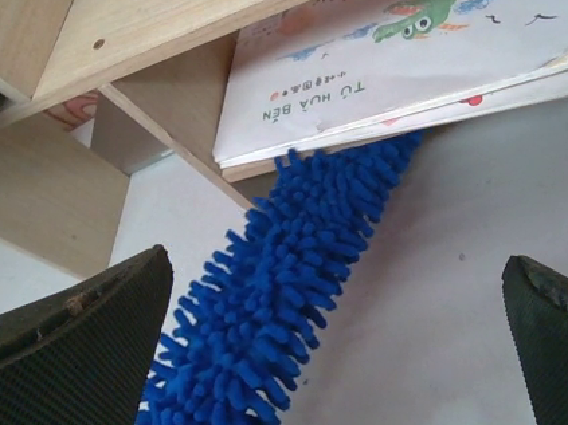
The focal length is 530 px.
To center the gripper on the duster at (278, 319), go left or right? I'd say left.
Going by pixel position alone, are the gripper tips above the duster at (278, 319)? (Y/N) Y.
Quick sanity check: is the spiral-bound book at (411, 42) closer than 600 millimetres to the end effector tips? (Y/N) Y
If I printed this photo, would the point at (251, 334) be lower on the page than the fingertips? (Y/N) Y.
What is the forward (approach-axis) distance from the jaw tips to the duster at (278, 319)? 65 millimetres more.
